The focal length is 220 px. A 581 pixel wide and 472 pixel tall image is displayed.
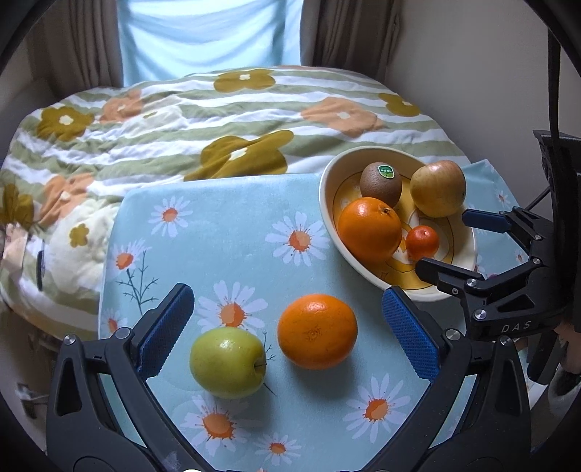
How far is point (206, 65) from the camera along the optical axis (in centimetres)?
103.4

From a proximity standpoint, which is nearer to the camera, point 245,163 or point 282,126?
point 245,163

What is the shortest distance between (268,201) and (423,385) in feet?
0.823

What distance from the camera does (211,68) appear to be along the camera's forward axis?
3.471 ft

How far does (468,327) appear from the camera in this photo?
0.076 metres

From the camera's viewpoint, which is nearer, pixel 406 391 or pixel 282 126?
pixel 406 391

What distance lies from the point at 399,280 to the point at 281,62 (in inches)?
57.54

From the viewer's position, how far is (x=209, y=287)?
18.4 centimetres

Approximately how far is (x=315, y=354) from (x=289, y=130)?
22.06 inches

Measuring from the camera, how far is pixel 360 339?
167mm

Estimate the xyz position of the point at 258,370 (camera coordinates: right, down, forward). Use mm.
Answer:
(-20, 98, 123)

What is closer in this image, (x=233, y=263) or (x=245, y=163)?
(x=233, y=263)

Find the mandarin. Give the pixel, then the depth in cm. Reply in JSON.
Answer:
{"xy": [422, 243], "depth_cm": 18.7}

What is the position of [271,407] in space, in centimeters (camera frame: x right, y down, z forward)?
(-1.4, 14.5, 13.1)

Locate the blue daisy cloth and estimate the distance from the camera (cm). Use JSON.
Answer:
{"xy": [225, 240], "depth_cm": 21.2}

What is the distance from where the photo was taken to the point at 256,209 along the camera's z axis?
0.771 feet

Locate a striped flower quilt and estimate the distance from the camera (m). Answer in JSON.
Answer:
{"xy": [181, 119], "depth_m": 0.635}

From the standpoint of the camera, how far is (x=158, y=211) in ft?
0.731

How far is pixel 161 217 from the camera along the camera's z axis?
8.63 inches

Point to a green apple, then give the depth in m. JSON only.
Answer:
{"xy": [228, 362], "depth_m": 0.112}

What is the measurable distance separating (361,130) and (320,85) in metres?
0.352

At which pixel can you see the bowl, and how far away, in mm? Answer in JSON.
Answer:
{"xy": [328, 203], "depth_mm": 215}
